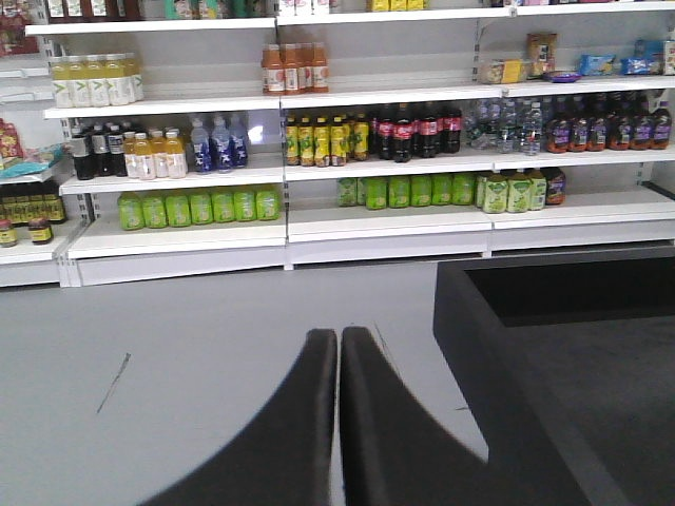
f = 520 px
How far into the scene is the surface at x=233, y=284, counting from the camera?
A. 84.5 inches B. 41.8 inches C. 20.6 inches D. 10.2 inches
A.
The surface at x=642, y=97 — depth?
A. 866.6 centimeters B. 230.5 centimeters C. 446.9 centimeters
B.
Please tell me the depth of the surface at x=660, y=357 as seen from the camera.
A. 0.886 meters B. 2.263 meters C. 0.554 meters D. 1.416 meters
C.
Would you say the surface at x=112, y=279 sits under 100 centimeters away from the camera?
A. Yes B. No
B.
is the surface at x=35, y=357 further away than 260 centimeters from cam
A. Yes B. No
B.
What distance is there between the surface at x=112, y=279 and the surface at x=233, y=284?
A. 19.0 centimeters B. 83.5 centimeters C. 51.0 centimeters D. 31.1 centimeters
C.
